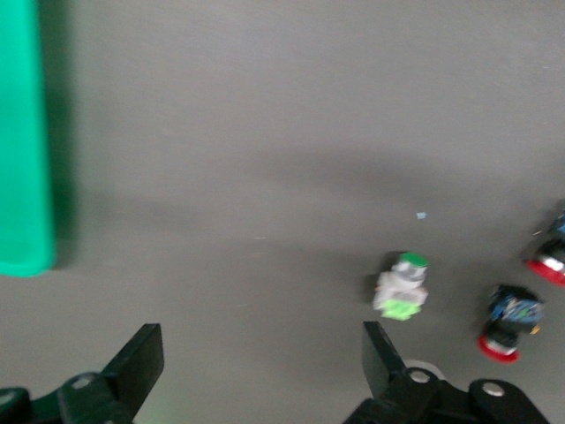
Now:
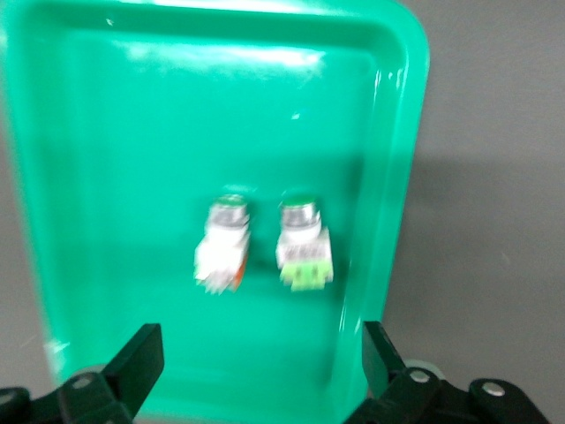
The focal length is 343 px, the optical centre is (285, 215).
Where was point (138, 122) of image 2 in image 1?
out of view
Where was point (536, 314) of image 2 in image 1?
[203, 187]
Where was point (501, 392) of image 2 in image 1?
on the gripper
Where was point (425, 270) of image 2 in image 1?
[104, 135]
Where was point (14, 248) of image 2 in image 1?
out of view
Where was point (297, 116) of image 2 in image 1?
out of view
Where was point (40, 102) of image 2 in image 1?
out of view
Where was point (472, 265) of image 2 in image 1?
[142, 135]
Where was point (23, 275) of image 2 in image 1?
out of view
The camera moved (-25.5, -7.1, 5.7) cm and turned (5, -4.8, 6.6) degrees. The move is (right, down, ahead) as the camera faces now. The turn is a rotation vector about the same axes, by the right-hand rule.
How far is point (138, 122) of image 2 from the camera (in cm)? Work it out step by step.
Same point in image 1: out of view, so can't triangulate
Depth ≈ 24.9 cm
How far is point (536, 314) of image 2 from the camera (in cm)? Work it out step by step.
Same point in image 1: (203, 187)
Lens distortion: small
With the camera's turn undone = (203, 187) rotated by (-5, 4.8, -6.6) degrees = (232, 225)
Shift in x = 232 - 536 = -304 px
Pixels from centre = 232 - 285 = -53 px
Depth = (focal length · move right - pixels from centre · move ahead) / shift = (343 · (-25.5) - (-53) · 5.7) / (-304) = (-8746.5 - (-302.1)) / (-304) = -8444.4 / (-304) = 27.8 cm
